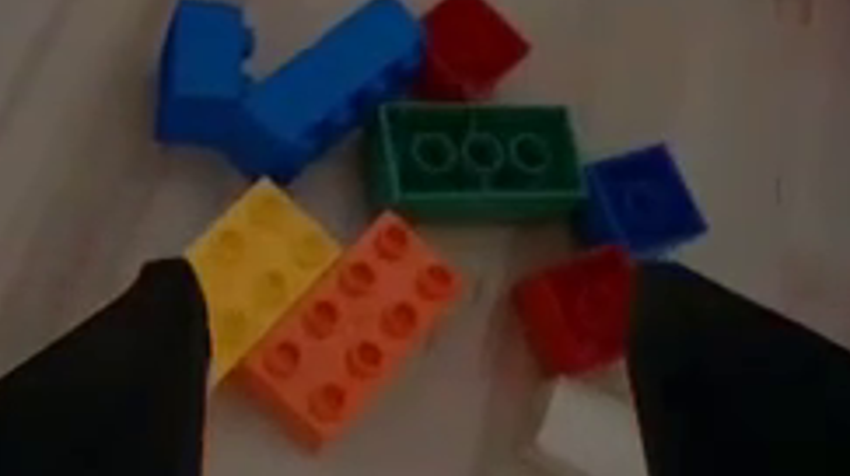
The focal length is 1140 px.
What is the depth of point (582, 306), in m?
0.334
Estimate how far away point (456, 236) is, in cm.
35.6
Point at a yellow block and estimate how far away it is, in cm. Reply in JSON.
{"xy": [264, 253], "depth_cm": 31.5}
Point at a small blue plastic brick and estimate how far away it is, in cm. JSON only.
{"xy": [645, 218], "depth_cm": 35.3}
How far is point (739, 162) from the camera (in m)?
0.402
